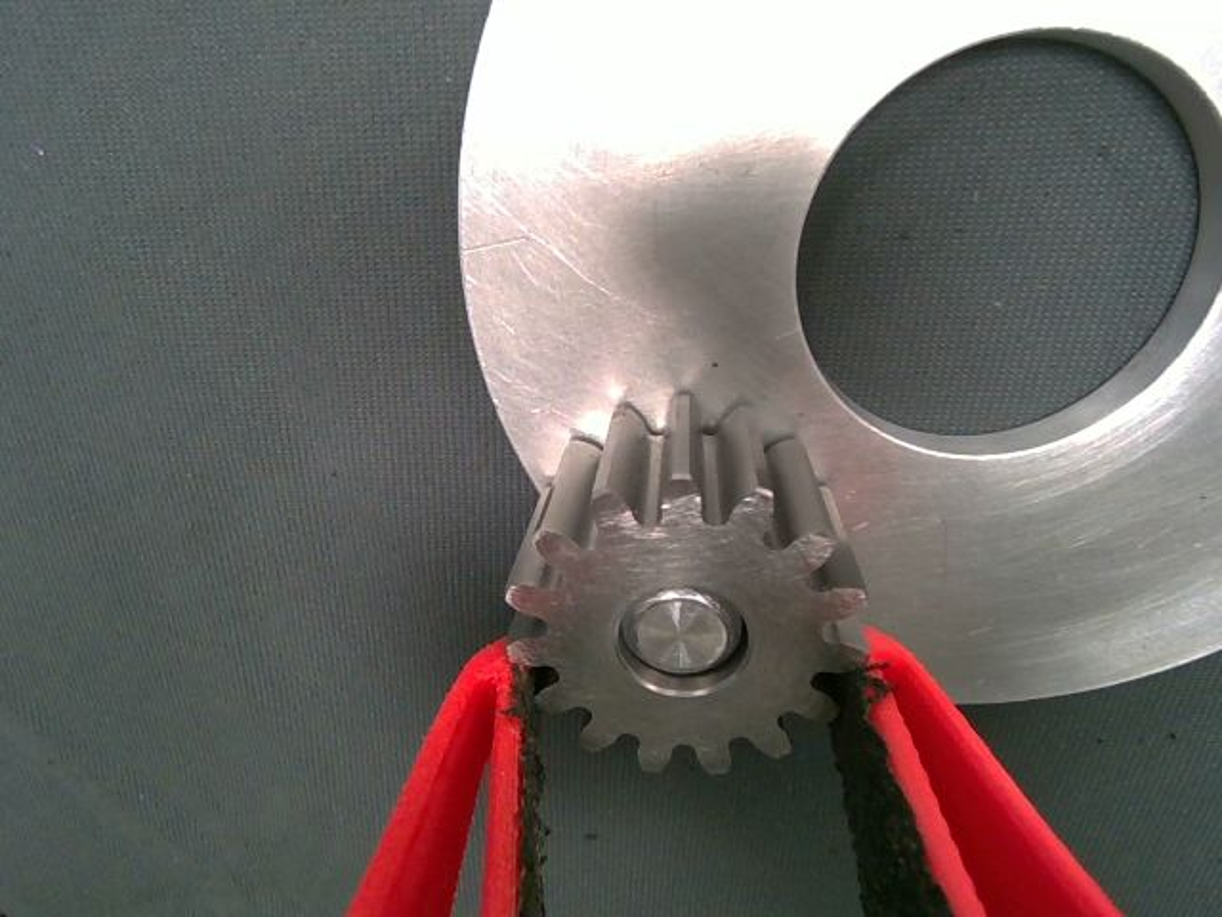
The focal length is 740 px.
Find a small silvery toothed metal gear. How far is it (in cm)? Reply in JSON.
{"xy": [684, 581], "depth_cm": 7.9}
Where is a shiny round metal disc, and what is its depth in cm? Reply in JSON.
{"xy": [652, 144], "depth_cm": 8.8}
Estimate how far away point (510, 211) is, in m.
0.093
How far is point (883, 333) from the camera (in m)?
0.101
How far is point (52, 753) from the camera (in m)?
0.153
